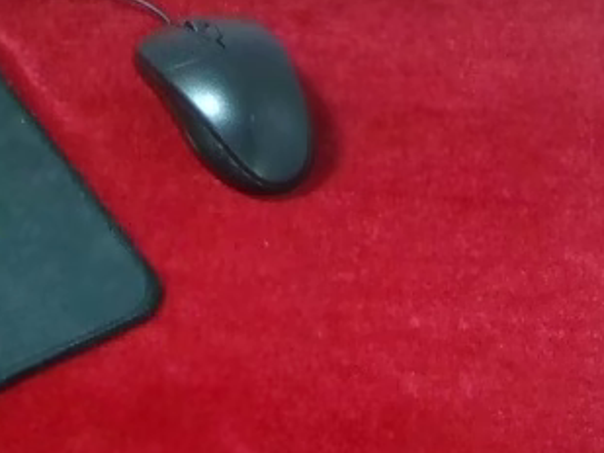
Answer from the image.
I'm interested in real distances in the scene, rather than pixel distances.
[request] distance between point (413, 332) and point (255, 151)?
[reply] 4.1 inches
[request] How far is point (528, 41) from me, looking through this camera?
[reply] 23.0 inches
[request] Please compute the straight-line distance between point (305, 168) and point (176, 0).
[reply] 5.6 inches
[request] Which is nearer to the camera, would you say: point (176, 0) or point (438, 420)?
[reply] point (438, 420)
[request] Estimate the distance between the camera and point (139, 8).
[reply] 23.6 inches
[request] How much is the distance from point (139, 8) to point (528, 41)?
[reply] 7.5 inches
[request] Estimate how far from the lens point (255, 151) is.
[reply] 19.7 inches
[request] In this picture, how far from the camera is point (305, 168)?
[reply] 20.1 inches
